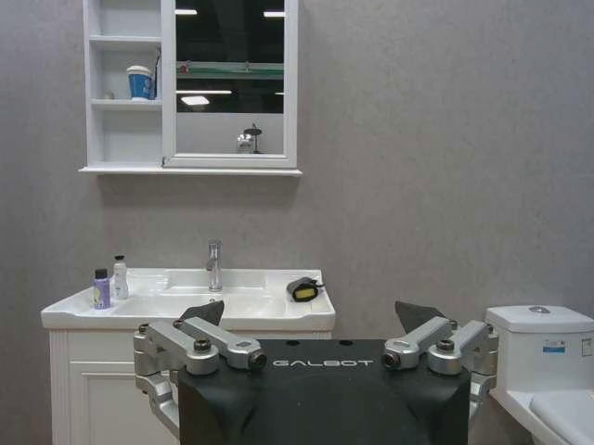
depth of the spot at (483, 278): 1.48 metres.
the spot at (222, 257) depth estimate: 1.42 metres.
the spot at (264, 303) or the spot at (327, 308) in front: The spot at (327, 308).
